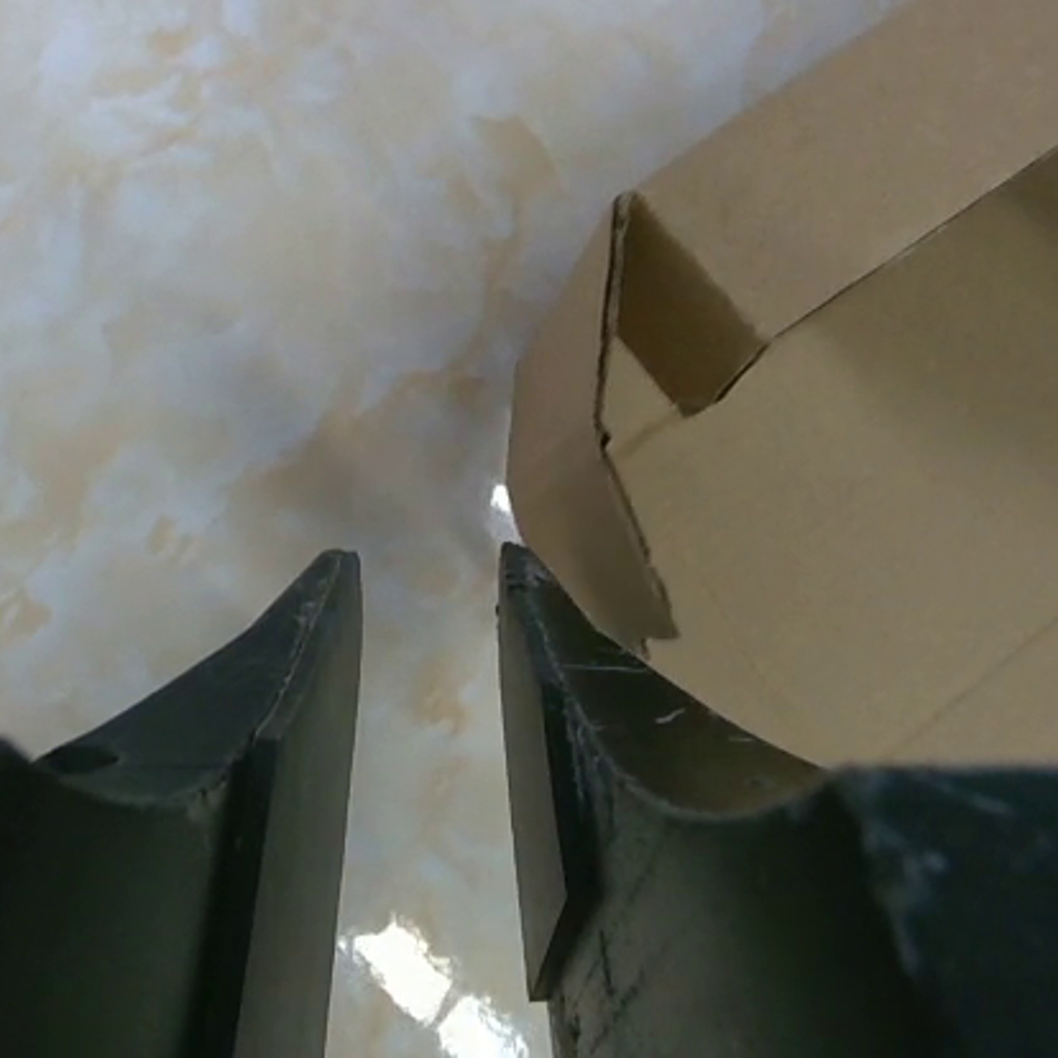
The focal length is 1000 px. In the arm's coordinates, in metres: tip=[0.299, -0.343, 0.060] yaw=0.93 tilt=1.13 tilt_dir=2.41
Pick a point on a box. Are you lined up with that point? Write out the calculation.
Box: at (870, 433)
Going straight down, the gripper lands at: (386, 602)
Error right in the picture ≈ 0.103 m
Error up in the picture ≈ 0.037 m
Picture right, in the arm's axes = (cos(yaw), sin(yaw)) = (cos(0.93), sin(0.93)) = (0.598, 0.802)
Picture up, in the arm's axes = (-sin(yaw), cos(yaw)) = (-0.802, 0.598)
Move = error right × picture right + error up × picture up = 0.103 × (0.598, 0.802) + 0.037 × (-0.802, 0.598) = (0.032, 0.105) m
Target = tip + move = (0.299, -0.343) + (0.032, 0.105) = (0.331, -0.238) m
Length of the move = √(0.032² + 0.105²) = 0.110 m
Lined up (within 0.02 m)? 0.110 ≥ 0.02, so no
